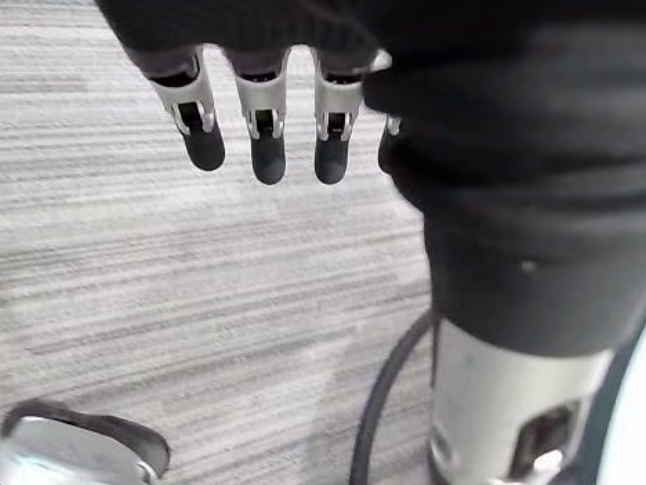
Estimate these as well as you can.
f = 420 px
From the lens, the point at <367, 241> is about 660 millimeters away.
The depth of the point at <562, 160> is 53 millimeters.
The point at <322, 424> sits 563 millimeters from the camera.
The camera is separated from the point at <352, 382> by 593 millimeters.
The actual distance between the point at <322, 424> and the point at <562, 160> is close to 575 millimeters.
From the viewpoint of this photo, the point at <449, 326> is 73 millimeters away.
The point at <569, 17> and the point at <367, 241> sit about 615 millimeters from each other.
Looking through the camera, the point at <569, 17> is about 47 millimeters away.
